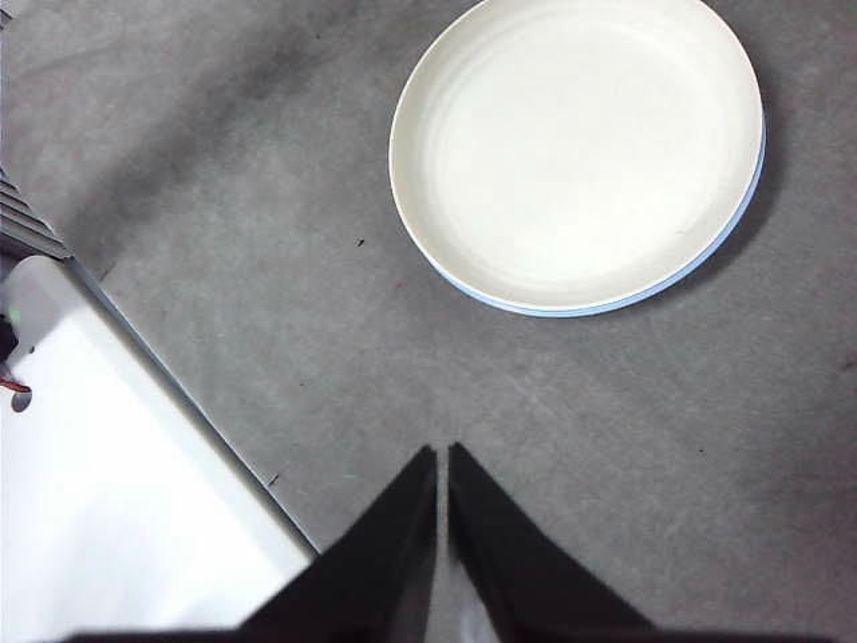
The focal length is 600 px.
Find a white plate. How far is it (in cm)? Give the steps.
Position in the image: (579, 139)
Edges: (390, 158), (761, 158)
Size in the image = 761 − 390 = 371 px
Real size ≈ 20.1 cm
Distance = focal length × real size ÷ size in the image = 600 × 20.1 ÷ 371 = 32.5 cm
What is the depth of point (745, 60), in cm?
31.0
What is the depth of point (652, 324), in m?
0.319
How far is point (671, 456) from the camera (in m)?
0.298
